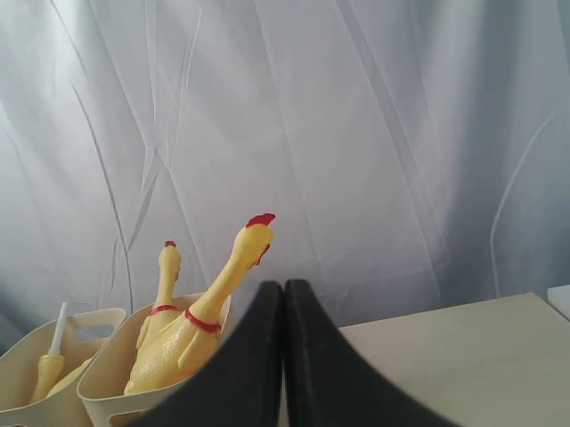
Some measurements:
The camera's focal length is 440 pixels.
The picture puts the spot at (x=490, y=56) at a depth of 0.778 meters.
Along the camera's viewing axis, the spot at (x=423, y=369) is 0.661 meters out.
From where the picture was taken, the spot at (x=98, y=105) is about 0.853 meters away.
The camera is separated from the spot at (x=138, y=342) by 0.670 meters.
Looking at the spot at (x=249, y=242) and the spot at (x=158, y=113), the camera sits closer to the spot at (x=249, y=242).
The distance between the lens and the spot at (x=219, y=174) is 0.869 meters.
